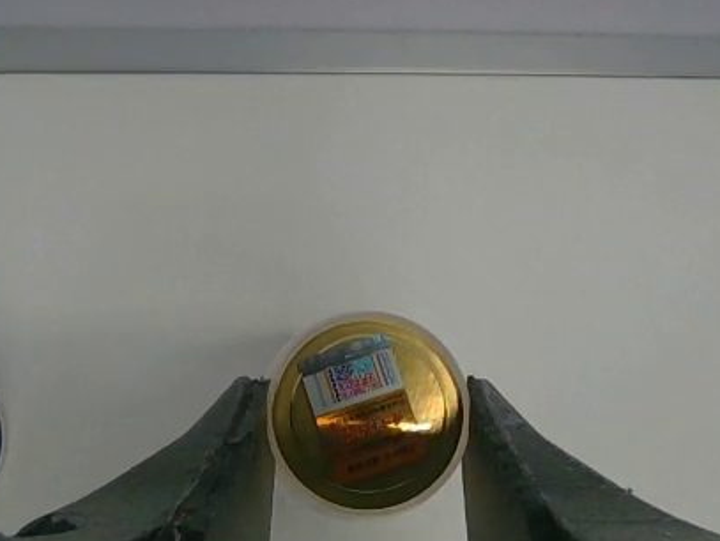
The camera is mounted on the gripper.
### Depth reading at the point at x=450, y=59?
294 millimeters

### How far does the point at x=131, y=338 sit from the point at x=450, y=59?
170 millimeters

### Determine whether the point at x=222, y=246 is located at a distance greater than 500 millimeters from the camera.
nope

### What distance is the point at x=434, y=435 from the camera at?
106 millimeters

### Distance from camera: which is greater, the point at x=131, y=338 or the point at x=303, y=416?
the point at x=131, y=338

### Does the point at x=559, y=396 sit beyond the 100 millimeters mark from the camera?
yep

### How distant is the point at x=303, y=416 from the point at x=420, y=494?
26 millimeters

